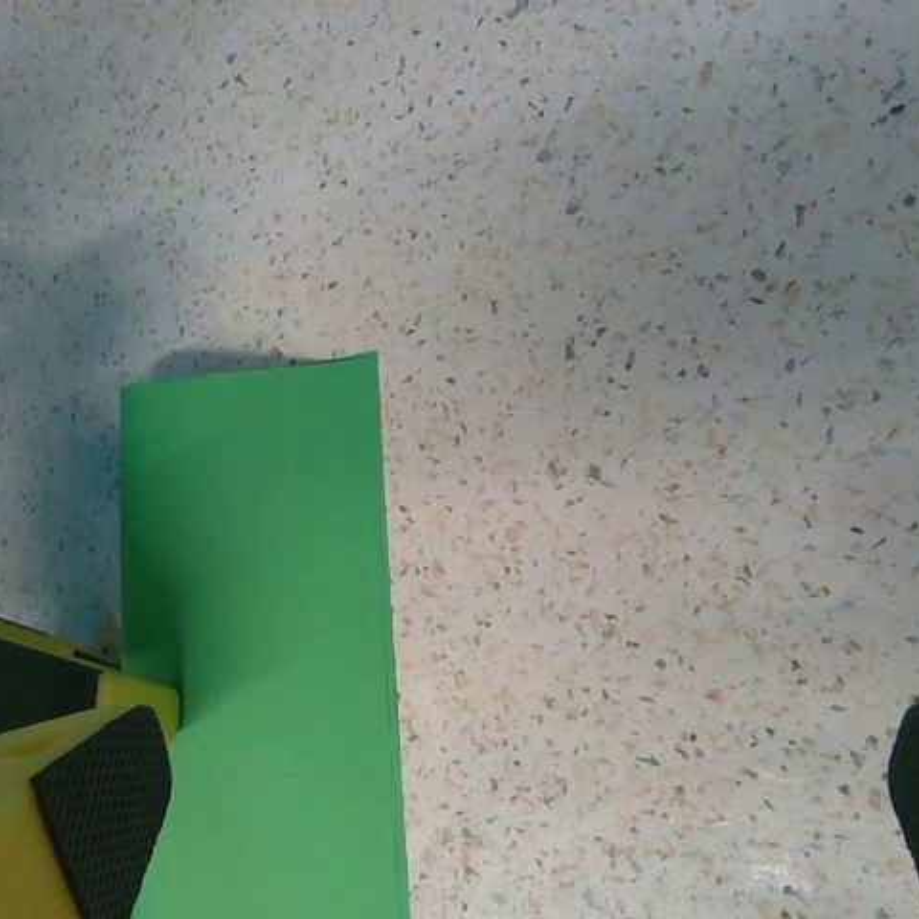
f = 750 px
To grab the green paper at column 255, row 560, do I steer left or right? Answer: Left
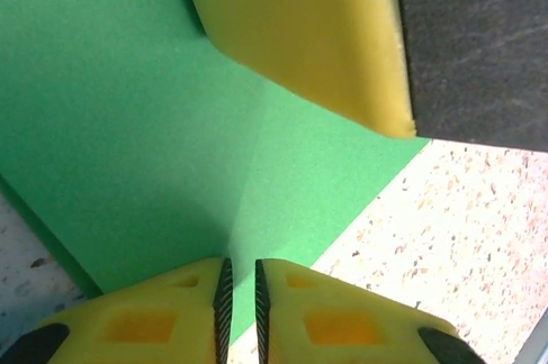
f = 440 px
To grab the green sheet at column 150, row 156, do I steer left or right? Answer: Left
